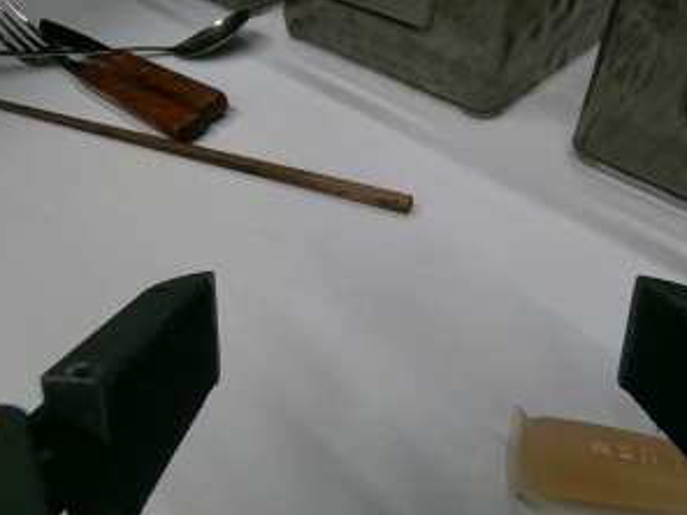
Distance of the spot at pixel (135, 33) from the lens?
324 millimetres.
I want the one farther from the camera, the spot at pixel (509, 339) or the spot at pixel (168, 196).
The spot at pixel (168, 196).
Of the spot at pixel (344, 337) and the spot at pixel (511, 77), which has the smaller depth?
The spot at pixel (344, 337).
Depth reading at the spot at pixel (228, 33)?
288 millimetres.
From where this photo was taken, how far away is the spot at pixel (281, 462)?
134 millimetres.
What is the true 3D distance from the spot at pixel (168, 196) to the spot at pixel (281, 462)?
125 millimetres.
